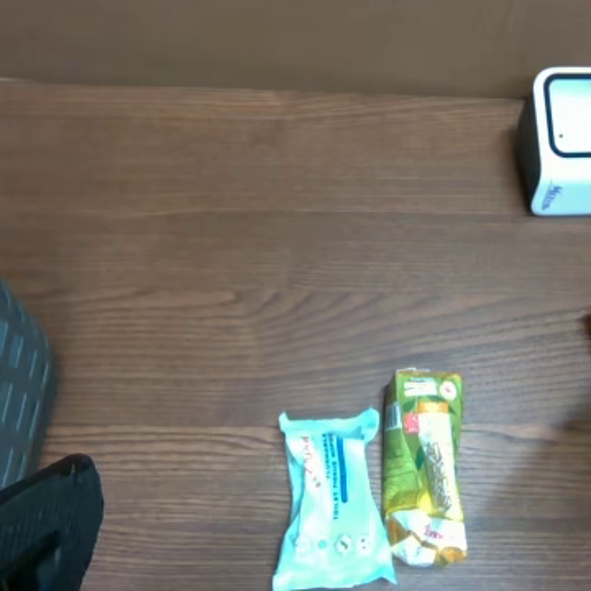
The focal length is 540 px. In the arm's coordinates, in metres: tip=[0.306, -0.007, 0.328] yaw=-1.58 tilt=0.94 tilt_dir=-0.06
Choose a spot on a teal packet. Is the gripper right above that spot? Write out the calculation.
Teal packet: at (334, 557)
Going straight down, the gripper lands at: (334, 550)
Offset right in the picture ≈ 0.000 m
Offset up in the picture ≈ -0.004 m
Picture right, in the arm's axes = (cos(yaw), sin(yaw)) = (cos(-1.58), sin(-1.58)) = (-0.009, -1.000)
Picture up, in the arm's axes = (-sin(yaw), cos(yaw)) = (1.000, -0.009)
Move = offset right * picture right + offset up * picture up = 0.000 * (-0.009, -1.000) + (-0.004) * (1.000, -0.009) = (-0.004, 0.000) m
Target = tip + move = (0.306, -0.007) + (-0.004, 0.000) = (0.302, -0.007) m
Distance to move = sqrt((-0.004)^2 + 0.000^2) = 0.004 m
Lined up (within 0.02 m)? 0.004 < 0.02, so yes
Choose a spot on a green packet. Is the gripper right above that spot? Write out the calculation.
Green packet: at (426, 393)
Going straight down, the gripper lands at: (334, 550)
Offset right in the picture ≈ 0.063 m
Offset up in the picture ≈ 0.108 m
Picture right, in the arm's axes = (cos(yaw), sin(yaw)) = (cos(-1.58), sin(-1.58)) = (-0.009, -1.000)
Picture up, in the arm's axes = (-sin(yaw), cos(yaw)) = (1.000, -0.009)
Move = offset right * picture right + offset up * picture up = 0.063 * (-0.009, -1.000) + 0.108 * (1.000, -0.009) = (0.107, -0.064) m
Target = tip + move = (0.306, -0.007) + (0.107, -0.064) = (0.413, -0.071) m
Distance to move = sqrt(0.107^2 + (-0.064)^2) = 0.125 m
Lined up (within 0.02 m)? 0.125 >= 0.02, so no
